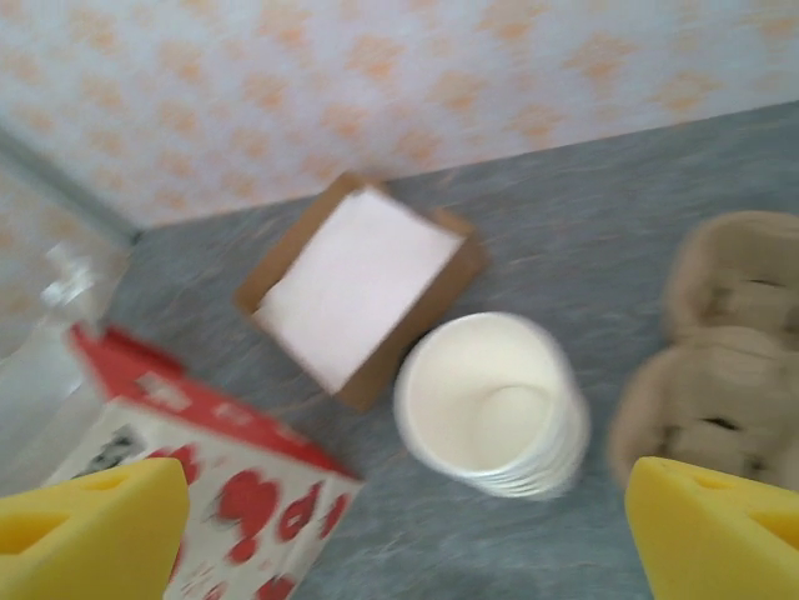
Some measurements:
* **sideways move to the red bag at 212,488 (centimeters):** 12.2 to the left
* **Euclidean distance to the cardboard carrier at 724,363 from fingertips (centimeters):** 27.7
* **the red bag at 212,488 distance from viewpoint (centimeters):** 30.8
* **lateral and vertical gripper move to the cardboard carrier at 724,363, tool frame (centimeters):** 19.3 to the right, 9.2 down
